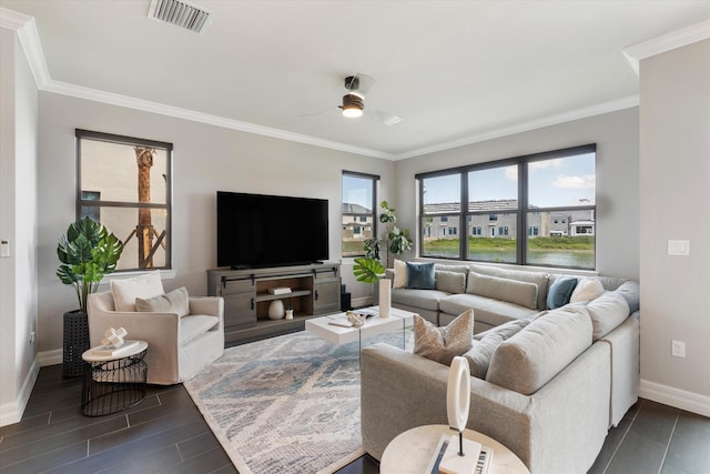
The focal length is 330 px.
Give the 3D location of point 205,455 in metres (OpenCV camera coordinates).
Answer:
(-0.91, 1.34, 2.05)

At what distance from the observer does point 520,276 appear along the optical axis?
434 cm

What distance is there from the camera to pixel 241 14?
2311 millimetres

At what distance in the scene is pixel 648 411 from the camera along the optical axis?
2533 millimetres

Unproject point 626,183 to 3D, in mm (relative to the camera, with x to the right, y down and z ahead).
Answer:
(3084, -605, 3805)

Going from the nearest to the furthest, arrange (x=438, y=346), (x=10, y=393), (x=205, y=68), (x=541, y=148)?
(x=438, y=346) < (x=10, y=393) < (x=205, y=68) < (x=541, y=148)

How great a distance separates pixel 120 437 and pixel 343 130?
4178 millimetres

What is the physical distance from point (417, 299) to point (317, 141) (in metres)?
2.90

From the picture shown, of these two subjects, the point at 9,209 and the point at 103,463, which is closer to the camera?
the point at 103,463

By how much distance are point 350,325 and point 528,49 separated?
2852 millimetres

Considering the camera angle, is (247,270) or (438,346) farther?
(247,270)

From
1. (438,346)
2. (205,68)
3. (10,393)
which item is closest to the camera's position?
(438,346)

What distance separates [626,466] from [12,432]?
3893 mm

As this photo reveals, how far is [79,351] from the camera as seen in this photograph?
3.09 meters

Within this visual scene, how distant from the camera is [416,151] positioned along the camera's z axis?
6070 millimetres

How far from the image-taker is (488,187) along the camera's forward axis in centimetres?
519

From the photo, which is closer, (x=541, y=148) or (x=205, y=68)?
(x=205, y=68)

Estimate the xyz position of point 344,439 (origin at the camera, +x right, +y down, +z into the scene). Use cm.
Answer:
(-7, 132, 220)

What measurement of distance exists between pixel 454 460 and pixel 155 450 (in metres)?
1.93

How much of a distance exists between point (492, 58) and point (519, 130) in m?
2.20

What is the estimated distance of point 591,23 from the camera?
7.86 ft

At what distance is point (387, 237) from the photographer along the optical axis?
6301mm

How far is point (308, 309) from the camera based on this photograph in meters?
4.91
